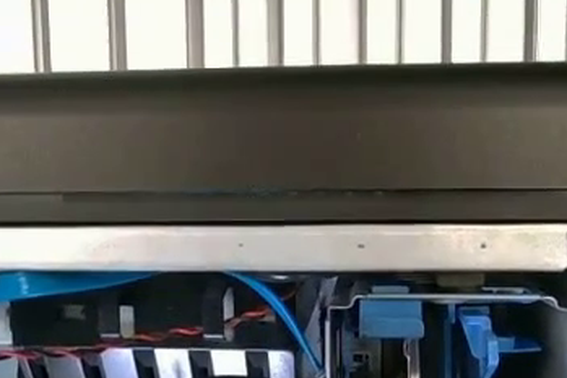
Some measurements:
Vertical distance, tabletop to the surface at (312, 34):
0.0 centimetres
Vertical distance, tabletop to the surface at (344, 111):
17.7 centimetres
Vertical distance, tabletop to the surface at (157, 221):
17.6 centimetres
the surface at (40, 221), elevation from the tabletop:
17.5 centimetres
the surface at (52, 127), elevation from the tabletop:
17.7 centimetres
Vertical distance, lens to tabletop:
32.7 centimetres
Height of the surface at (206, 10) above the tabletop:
0.0 centimetres
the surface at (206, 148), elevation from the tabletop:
17.8 centimetres
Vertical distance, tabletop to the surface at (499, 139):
17.8 centimetres
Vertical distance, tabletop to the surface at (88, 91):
17.4 centimetres
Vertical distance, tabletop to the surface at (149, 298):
11.1 centimetres
